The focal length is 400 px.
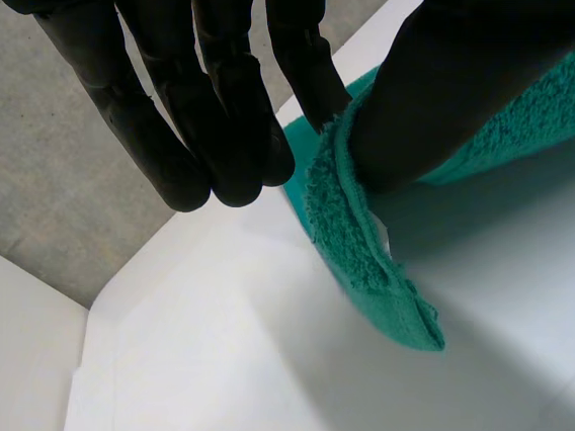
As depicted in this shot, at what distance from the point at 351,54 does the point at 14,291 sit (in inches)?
22.12

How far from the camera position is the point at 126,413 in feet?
1.107

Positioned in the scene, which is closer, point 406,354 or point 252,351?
point 406,354

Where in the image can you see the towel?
[360, 258]

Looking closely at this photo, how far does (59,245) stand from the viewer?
0.575 meters

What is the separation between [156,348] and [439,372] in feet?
0.919

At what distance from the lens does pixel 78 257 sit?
592 mm

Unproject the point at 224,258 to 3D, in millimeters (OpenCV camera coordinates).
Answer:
(-65, 44, 410)

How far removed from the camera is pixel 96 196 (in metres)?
0.576

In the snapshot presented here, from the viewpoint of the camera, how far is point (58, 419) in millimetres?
396

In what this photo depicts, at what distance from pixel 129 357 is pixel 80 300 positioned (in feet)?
0.841

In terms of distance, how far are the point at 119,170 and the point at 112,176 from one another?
0.014 meters

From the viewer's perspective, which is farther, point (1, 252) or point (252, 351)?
point (1, 252)

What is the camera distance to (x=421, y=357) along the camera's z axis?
196 millimetres

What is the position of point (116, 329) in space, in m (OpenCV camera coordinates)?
(-0.205, 0.137, 0.472)

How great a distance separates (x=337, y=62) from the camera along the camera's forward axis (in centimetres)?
59.4

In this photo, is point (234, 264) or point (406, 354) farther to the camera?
point (234, 264)

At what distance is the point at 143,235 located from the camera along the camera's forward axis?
2.031 feet
